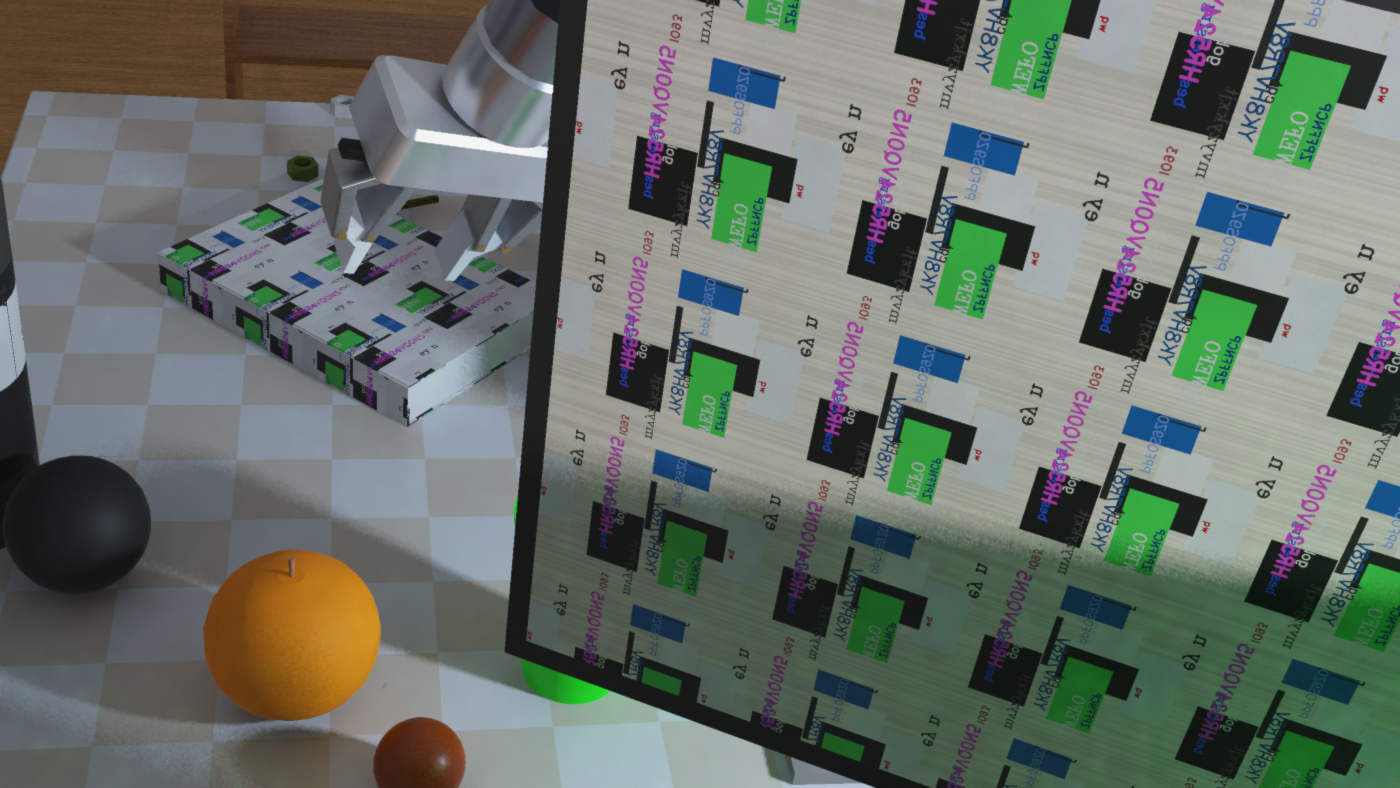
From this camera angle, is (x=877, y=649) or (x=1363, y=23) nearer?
(x=1363, y=23)

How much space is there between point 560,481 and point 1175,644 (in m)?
0.219

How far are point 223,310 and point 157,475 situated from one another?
149 millimetres

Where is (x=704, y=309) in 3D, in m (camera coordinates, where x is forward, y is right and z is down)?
(0.518, 0.001, -0.027)

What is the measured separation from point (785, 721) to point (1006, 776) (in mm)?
83

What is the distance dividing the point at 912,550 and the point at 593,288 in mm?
138

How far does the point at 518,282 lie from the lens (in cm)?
101.3

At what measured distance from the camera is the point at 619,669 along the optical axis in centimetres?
61.6

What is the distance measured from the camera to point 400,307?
3.187 ft

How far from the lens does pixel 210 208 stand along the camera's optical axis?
1092mm

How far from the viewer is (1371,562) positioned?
48.2 cm

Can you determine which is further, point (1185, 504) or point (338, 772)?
point (338, 772)

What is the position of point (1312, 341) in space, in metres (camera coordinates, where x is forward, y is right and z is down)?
(0.452, 0.173, -0.015)

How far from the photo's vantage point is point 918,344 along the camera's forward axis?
49.7 centimetres

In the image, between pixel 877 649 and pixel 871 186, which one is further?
pixel 877 649

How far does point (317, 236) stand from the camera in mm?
1026

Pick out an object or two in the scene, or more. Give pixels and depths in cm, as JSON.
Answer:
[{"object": "ball", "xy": [419, 756], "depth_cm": 67.9}, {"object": "nut", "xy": [341, 106], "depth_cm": 122.1}]

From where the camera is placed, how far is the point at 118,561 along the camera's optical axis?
2.484 feet
